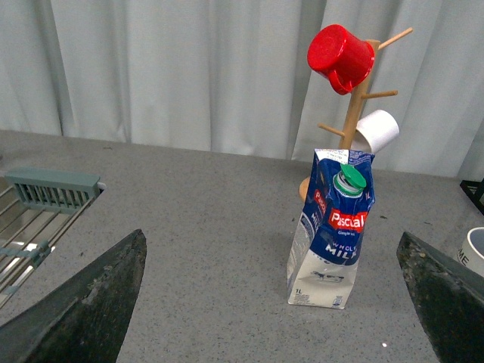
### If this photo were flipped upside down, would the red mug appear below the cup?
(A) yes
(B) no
A

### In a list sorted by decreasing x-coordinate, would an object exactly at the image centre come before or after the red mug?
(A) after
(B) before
A

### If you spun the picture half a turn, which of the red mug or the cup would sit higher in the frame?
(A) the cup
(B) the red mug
A

